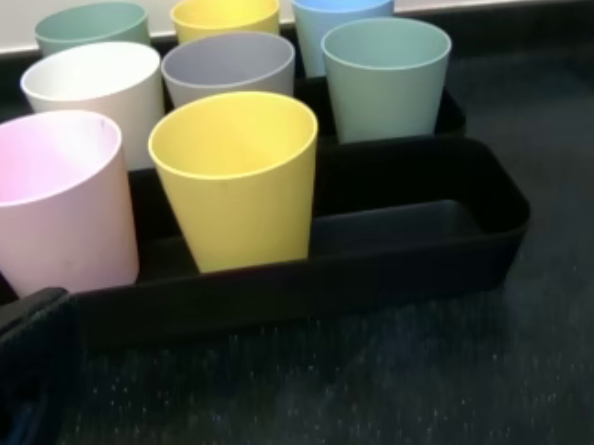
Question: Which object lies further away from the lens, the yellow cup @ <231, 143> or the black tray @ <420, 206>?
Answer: The black tray

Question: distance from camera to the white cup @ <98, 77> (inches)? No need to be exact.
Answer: About 14 inches

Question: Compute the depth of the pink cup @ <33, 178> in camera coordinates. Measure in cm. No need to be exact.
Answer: About 28 centimeters

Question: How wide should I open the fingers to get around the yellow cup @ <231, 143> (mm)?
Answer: About 63 millimeters

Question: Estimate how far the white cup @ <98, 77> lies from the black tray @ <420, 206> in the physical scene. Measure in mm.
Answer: About 205 millimeters

